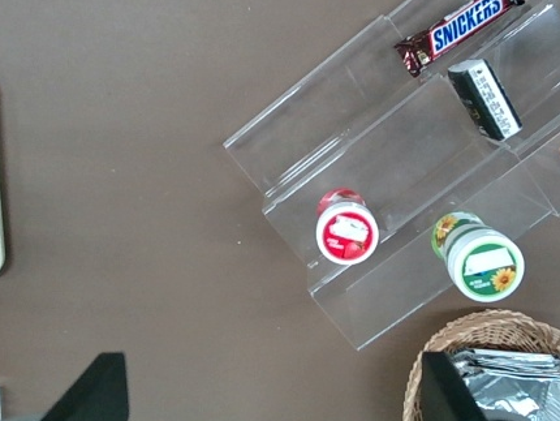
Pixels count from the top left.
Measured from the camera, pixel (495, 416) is 24 inches away.
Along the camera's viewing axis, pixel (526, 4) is 20 inches out.
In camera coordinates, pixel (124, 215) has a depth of 24 inches.
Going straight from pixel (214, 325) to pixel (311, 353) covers 5 inches.
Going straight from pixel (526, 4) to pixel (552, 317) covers 14 inches.
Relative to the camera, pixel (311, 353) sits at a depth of 25 inches.
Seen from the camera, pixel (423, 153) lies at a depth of 23 inches.
